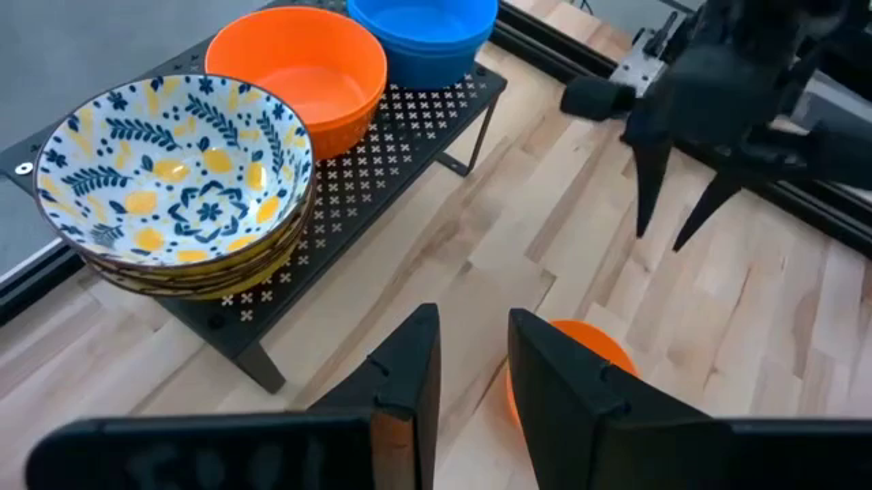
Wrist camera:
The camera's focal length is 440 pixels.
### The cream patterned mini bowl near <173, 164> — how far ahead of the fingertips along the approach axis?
15.5 centimeters

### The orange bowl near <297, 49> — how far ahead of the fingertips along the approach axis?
26.8 centimeters

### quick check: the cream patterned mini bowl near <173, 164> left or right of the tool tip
left

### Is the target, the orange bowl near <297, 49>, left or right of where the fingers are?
left

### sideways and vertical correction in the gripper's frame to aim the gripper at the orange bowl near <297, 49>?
left by 11.9 centimeters and up by 8.4 centimeters

